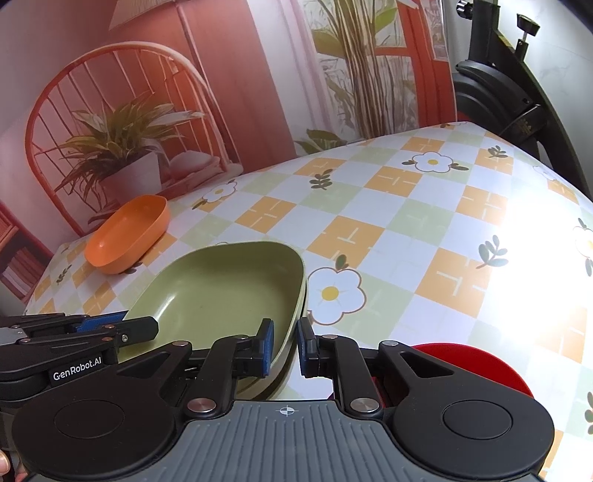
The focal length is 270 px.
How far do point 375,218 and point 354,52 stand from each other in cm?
38.0

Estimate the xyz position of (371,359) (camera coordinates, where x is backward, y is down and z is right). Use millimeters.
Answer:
(-87, 34, 30)

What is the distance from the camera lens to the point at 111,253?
37.8cm

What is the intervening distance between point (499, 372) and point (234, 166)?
55.1 centimetres

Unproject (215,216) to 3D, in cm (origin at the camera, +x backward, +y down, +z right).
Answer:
(-36.3, -5.7, -9.1)

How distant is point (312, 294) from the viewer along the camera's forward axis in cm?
23.4

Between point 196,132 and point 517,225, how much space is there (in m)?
0.532

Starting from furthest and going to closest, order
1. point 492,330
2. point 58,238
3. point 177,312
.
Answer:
point 58,238 > point 177,312 > point 492,330

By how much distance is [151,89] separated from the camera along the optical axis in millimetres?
385

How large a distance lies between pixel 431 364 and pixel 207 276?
18.9cm

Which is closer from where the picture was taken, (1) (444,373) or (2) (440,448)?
(2) (440,448)

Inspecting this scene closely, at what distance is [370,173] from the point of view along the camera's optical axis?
33.1 centimetres

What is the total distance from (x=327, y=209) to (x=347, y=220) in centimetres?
3.1

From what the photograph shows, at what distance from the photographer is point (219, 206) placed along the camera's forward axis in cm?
37.8

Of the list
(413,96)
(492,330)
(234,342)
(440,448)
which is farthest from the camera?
(413,96)

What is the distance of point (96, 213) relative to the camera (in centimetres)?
53.0

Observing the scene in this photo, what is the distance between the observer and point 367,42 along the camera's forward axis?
0.392m

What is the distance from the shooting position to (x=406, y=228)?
252mm

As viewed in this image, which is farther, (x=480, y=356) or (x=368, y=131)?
(x=368, y=131)

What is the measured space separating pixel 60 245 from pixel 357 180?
0.701 m

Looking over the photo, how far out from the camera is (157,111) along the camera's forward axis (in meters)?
0.420

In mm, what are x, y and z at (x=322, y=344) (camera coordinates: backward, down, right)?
(-103, 33, 15)

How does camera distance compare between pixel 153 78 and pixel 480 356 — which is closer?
pixel 480 356
